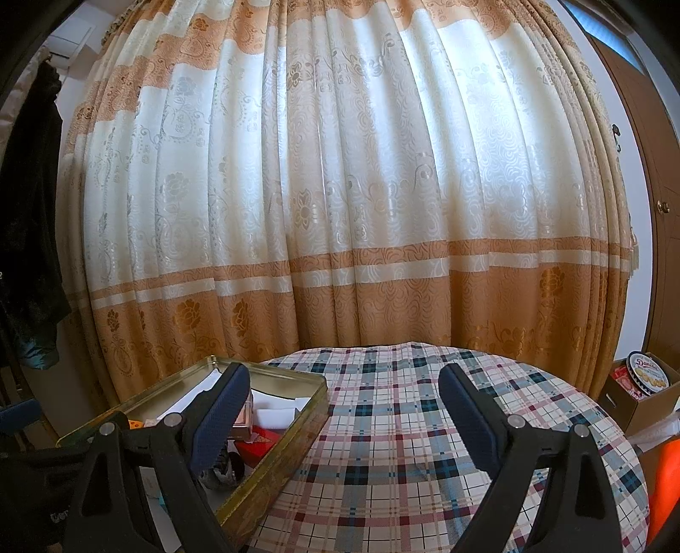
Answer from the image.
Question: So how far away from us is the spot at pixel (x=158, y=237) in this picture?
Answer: ~0.533 m

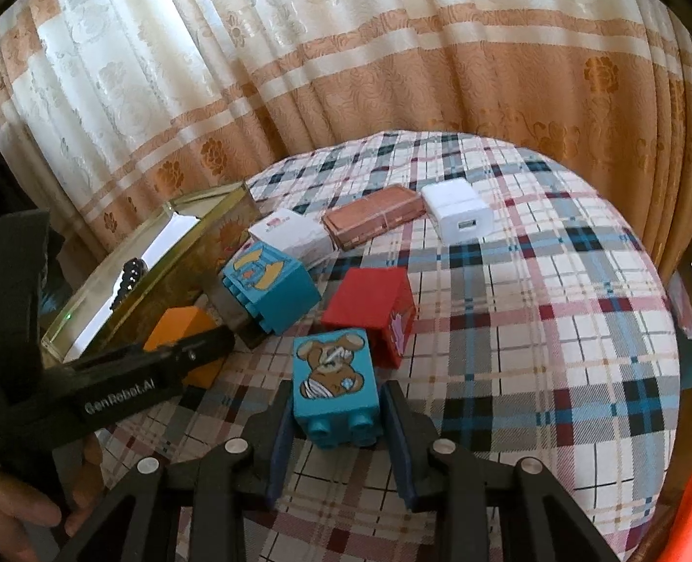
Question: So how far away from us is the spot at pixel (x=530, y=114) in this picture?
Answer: ~0.397 m

